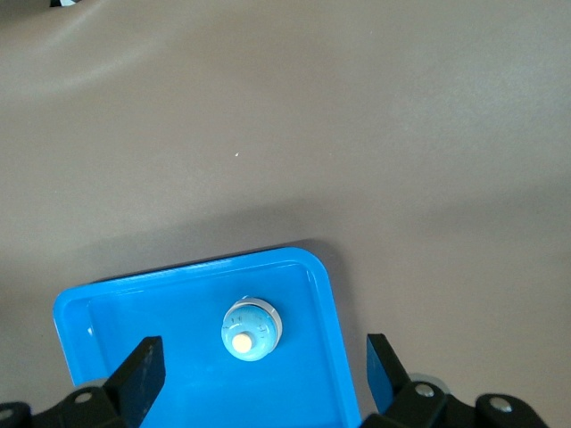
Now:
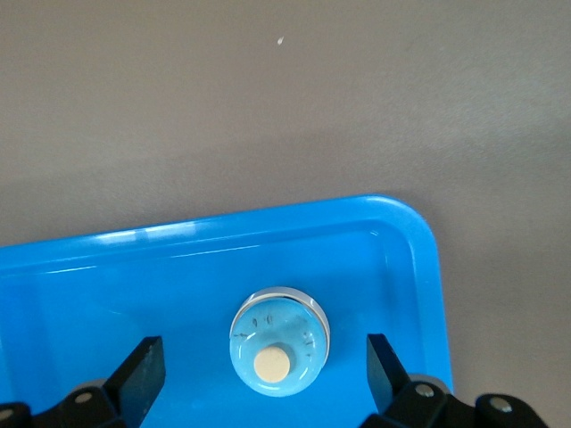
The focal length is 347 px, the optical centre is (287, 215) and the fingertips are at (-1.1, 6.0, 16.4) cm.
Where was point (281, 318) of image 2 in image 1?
[246, 317]
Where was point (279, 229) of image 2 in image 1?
[242, 268]
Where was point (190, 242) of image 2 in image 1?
[197, 277]
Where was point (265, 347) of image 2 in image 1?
[238, 333]
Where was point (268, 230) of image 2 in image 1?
[236, 269]
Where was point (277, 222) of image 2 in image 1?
[240, 265]
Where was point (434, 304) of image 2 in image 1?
[328, 308]
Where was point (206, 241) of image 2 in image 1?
[206, 275]
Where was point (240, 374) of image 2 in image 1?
[227, 348]
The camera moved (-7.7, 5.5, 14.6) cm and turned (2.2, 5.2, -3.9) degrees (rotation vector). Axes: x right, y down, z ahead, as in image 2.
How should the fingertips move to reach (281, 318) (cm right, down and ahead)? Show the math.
Match in image 1: (246, 317)
Lens distortion: small
With the camera's turn undone = (246, 317) rotated by (-2.2, -5.2, 3.9) degrees = (205, 329)
Shift in x = 205 - 281 = -76 px
Pixels from centre = 205 - 287 = -82 px
Depth = (focal length * move right - pixels from centre * move ahead) / shift = (347 * (-7.7) - (-82) * 14.6) / (-76) = (-2671.9 - (-1197.2)) / (-76) = -1474.7 / (-76) = 19.4 cm
Right of the camera = (x - centre x) * depth / focal length = (281 - 287) * 19.4 / 347 = -0.3 cm
Down from the camera = (y - centre y) * depth / focal length = (318 - 215) * 19.4 / 347 = 5.8 cm
Offset = (right, down, depth) - fingertips = (-0.3, 5.8, 19.4) - (-1.1, 6.0, 16.4) = (0.8, -0.2, 3.0) cm
Between the fingers? no
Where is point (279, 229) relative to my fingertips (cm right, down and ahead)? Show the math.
Match in image 1: (242, 268)
Lens distortion: small
With the camera's turn undone = (242, 268) rotated by (-2.2, -5.2, 3.9) degrees = (205, 278)
Shift in x = 205 - 279 = -74 px
Pixels from centre = 205 - 287 = -82 px
Depth = (focal length * move right - pixels from centre * move ahead) / shift = (347 * (-7.7) - (-82) * 14.6) / (-74) = (-2671.9 - (-1197.2)) / (-74) = -1474.7 / (-74) = 19.9 cm
Right of the camera = (x - centre x) * depth / focal length = (279 - 287) * 19.9 / 347 = -0.5 cm
Down from the camera = (y - centre y) * depth / focal length = (229 - 215) * 19.9 / 347 = 0.8 cm
Offset = (right, down, depth) - fingertips = (-0.5, 0.8, 19.9) - (-1.1, 6.0, 16.4) = (0.6, -5.2, 3.5) cm
Between the fingers? no
